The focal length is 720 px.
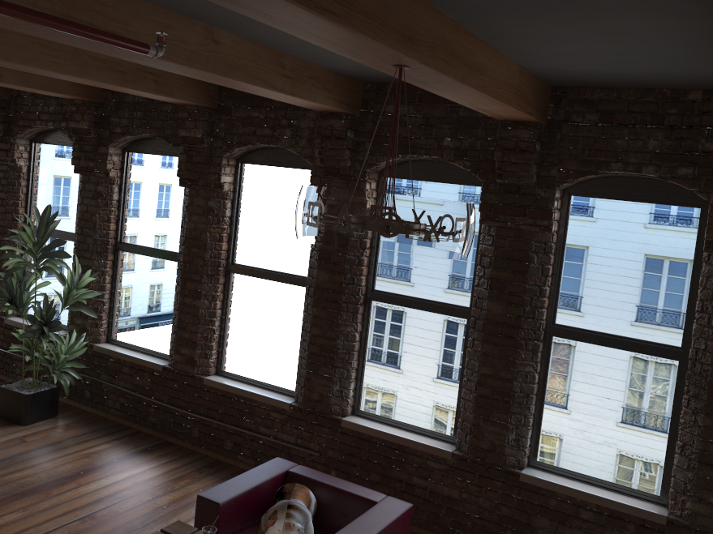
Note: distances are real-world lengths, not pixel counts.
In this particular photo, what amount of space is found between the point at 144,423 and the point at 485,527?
134 inches

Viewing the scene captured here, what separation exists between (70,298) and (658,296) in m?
5.12

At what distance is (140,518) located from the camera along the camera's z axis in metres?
5.29

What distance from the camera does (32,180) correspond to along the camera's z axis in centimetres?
792

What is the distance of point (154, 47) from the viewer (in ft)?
9.43

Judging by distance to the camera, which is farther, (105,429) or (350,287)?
(105,429)

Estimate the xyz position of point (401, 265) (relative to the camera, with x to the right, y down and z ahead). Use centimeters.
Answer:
(36, -1, 577)

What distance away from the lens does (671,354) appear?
4.81m

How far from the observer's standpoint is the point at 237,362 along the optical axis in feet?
21.6

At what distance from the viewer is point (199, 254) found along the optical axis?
6.53m

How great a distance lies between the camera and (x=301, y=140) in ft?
19.3

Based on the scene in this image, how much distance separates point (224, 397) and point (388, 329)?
1716mm

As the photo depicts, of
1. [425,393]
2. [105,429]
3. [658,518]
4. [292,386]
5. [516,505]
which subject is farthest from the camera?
[105,429]

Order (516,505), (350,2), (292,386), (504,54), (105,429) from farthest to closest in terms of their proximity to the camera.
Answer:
(105,429)
(292,386)
(516,505)
(504,54)
(350,2)

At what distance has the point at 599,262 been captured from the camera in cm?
504

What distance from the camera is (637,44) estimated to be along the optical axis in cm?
343

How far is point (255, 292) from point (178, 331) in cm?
87

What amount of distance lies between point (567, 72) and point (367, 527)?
2.96 metres

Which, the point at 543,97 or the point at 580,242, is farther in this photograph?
the point at 580,242

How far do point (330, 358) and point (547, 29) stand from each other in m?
3.36

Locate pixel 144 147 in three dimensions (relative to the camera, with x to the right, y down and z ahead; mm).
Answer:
(-2101, -1182, 7028)

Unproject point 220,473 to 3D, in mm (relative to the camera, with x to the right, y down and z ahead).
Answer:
(-1168, 1768, 6210)

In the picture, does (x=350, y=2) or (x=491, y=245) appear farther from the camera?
(x=491, y=245)
